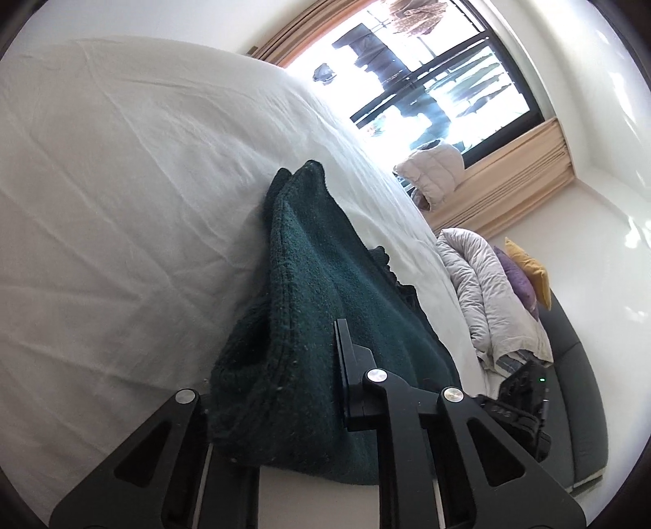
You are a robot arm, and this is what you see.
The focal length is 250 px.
| closest between the point at [134, 180] and the rolled grey duvet | The point at [134, 180]. |
| the point at [415, 71] ↔ the white bed sheet at [121, 195] distance | 100.9 inches. |
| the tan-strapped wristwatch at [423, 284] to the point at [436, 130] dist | Not in view. |
